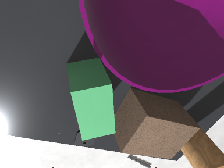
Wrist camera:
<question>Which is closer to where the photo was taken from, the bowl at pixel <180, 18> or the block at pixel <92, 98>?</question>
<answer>The block is in front.</answer>
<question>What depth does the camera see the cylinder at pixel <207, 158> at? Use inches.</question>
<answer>The cylinder at pixel <207, 158> sits about 8.6 inches away.</answer>
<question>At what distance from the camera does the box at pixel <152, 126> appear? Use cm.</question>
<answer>Roughly 19.2 centimeters from the viewpoint.</answer>
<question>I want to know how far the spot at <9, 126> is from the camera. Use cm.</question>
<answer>20.9 centimeters from the camera.</answer>
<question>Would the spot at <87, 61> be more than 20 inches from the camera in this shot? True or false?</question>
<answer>false</answer>
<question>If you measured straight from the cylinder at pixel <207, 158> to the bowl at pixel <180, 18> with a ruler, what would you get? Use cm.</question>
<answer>Close to 16.1 centimeters.</answer>
